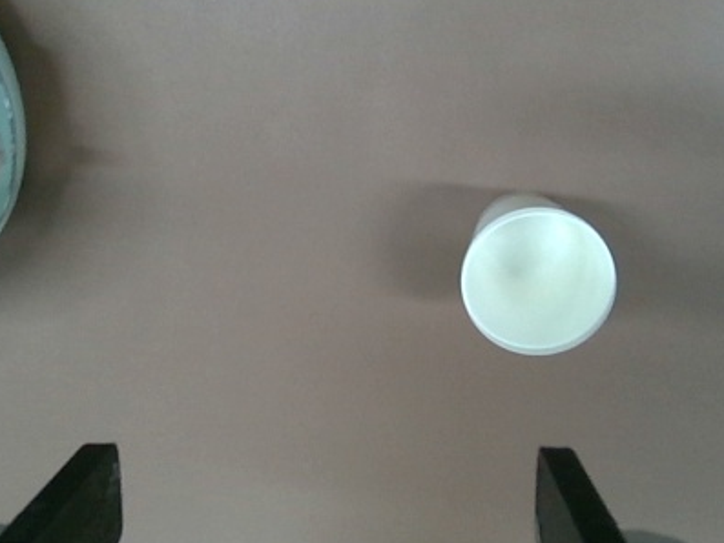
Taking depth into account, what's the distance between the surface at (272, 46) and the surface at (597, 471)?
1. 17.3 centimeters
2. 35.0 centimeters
2.
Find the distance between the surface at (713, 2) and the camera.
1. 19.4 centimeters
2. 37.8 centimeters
2.
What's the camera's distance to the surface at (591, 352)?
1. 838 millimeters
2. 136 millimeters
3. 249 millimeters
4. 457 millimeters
4.
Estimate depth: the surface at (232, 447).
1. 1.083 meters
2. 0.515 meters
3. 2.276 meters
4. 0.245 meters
2.
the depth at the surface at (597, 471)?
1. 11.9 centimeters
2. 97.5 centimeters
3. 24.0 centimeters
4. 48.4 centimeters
4.
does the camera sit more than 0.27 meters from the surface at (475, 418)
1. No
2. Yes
2.
